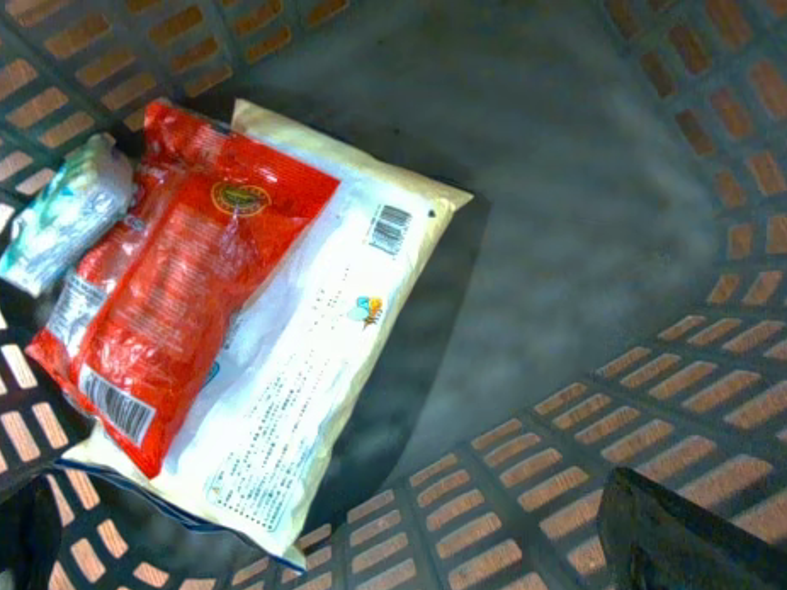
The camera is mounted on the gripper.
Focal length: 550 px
Sighting down the gripper, is the little bee drawing seen at <368, 312> within 2 centimetres of that line? Return a boolean.
false
How far must I push the gripper forward so the fingertips line up with the little bee drawing seen at <368, 312>? (in centimetres) Round it.
Approx. 16 centimetres.
